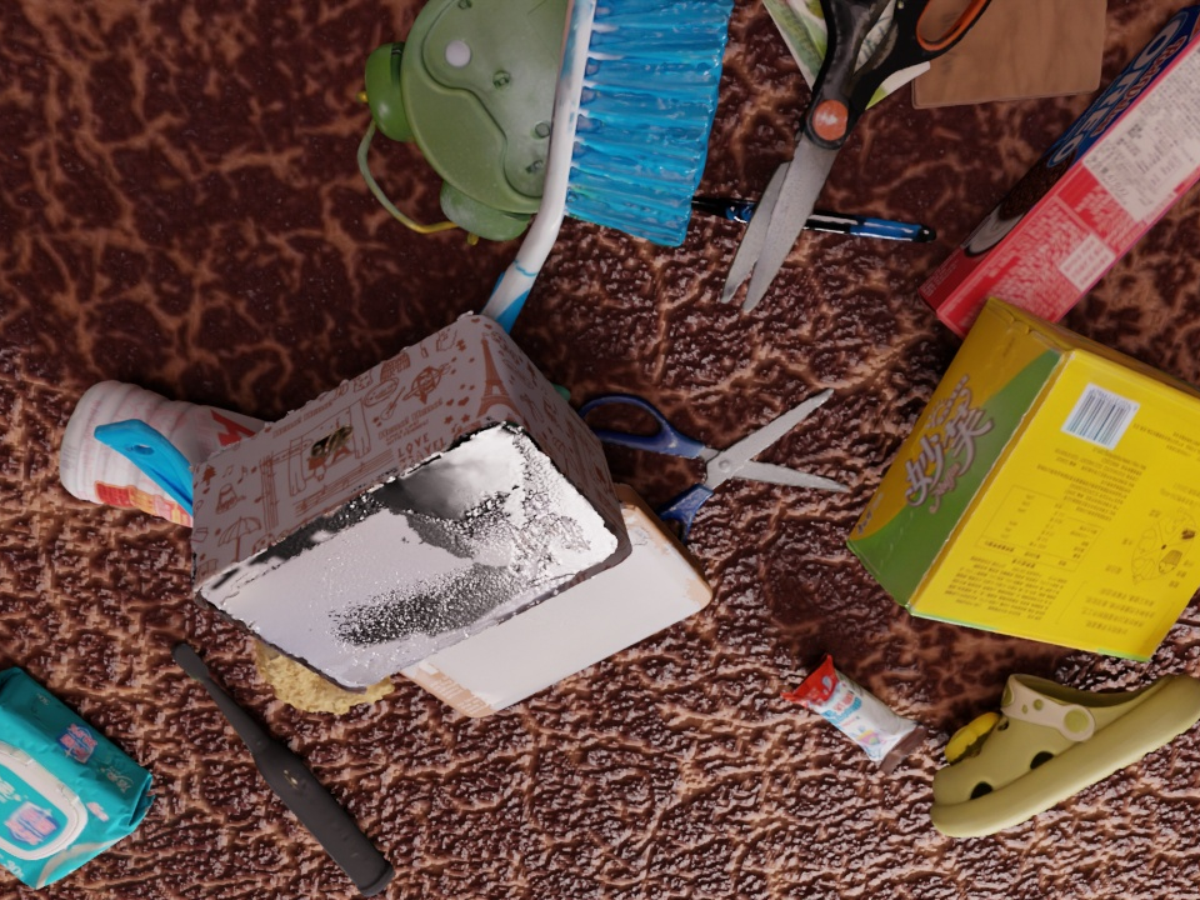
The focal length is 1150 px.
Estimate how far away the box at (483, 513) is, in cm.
61.3
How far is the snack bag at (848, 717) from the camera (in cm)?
74.1
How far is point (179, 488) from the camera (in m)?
0.606
